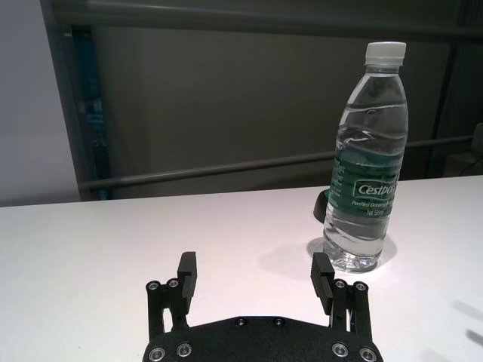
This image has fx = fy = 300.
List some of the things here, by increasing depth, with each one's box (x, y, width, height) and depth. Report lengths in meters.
1. black plastic object: [143, 252, 240, 110], 0.099 m
2. clear plastic water bottle: [323, 42, 85, 230], 0.269 m
3. black plastic object: [313, 189, 17, 34], 0.425 m

